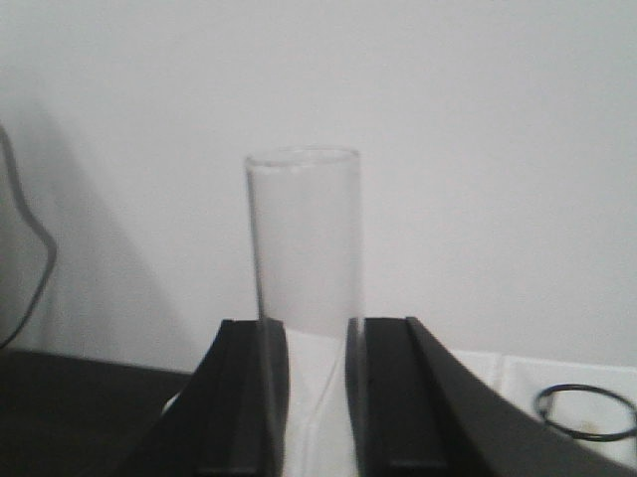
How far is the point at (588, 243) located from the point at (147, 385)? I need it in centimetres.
about 69.8 centimetres
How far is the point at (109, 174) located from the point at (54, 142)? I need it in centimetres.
about 12.7 centimetres
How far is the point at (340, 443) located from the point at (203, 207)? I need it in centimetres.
about 70.9 centimetres
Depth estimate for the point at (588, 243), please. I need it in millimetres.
about 578 millimetres
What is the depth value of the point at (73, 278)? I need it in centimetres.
about 91.6 centimetres
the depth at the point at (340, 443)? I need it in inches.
about 4.1 inches
